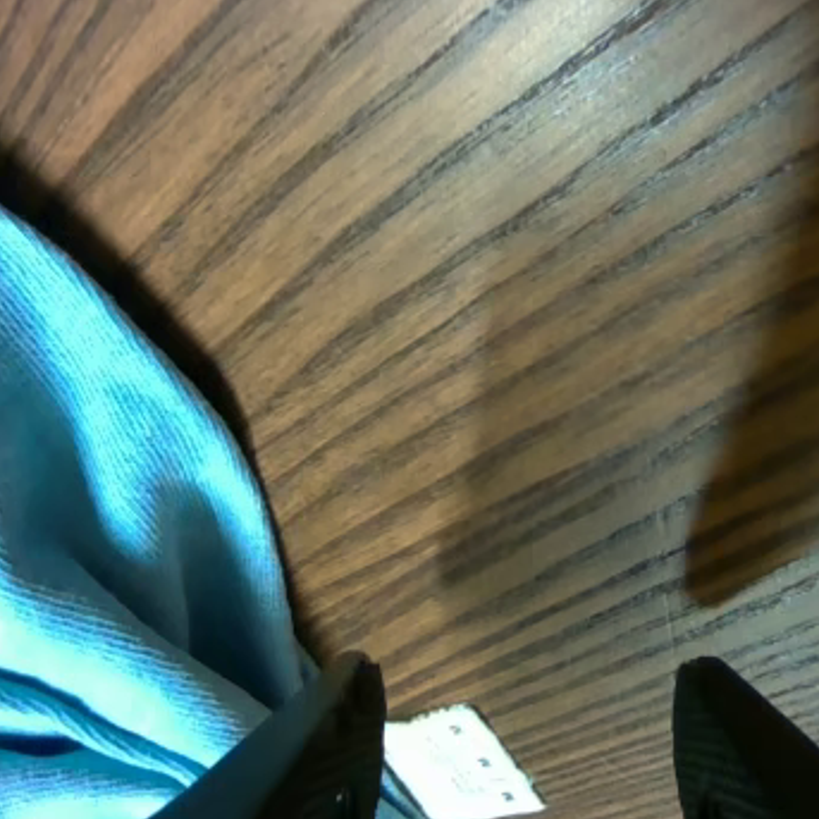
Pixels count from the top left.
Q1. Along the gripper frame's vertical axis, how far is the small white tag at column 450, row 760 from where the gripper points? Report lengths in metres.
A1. The up/down move of the end effector in its own frame that lines it up with the small white tag at column 450, row 760 is 0.040 m down.

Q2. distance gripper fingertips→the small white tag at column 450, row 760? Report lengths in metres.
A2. Close to 0.049 m.

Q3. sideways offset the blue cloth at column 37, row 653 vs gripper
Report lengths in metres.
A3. Roughly 0.063 m left for the blue cloth at column 37, row 653.

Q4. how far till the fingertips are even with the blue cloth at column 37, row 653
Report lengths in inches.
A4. Around 0.2 in forward.

